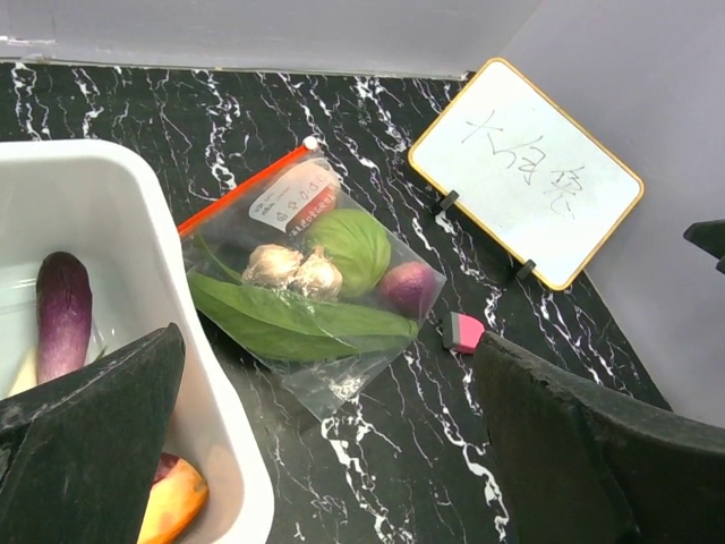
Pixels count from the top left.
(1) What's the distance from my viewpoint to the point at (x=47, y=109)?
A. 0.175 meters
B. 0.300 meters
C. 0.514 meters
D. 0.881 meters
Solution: C
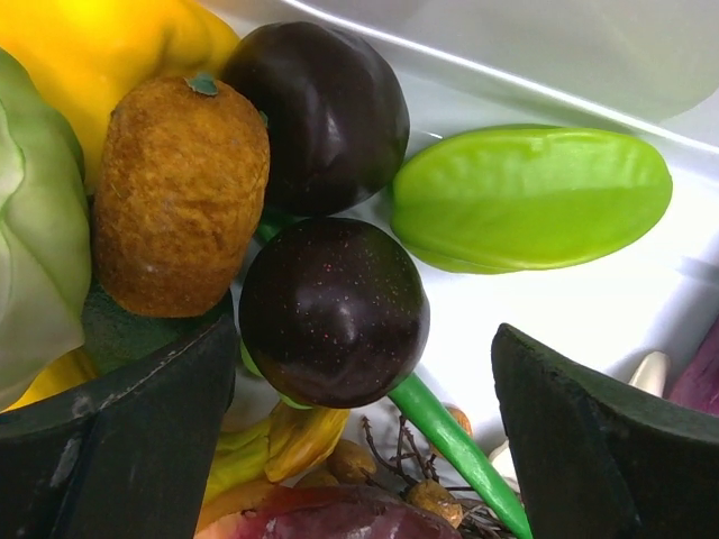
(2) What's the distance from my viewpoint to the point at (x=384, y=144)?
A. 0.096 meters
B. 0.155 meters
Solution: B
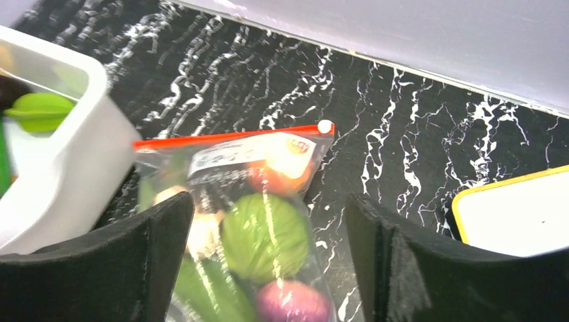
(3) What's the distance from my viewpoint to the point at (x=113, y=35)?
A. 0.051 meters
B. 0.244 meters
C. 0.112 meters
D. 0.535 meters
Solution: D
